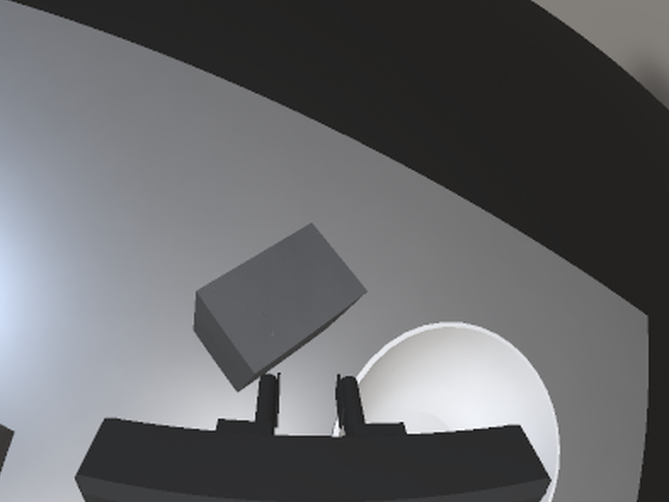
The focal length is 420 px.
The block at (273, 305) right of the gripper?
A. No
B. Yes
A.
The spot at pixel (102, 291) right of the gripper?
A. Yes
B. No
B.
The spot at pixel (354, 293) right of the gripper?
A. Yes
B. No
A.
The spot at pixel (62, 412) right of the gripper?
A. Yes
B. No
B.
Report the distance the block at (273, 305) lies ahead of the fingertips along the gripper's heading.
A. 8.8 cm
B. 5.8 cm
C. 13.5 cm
B.
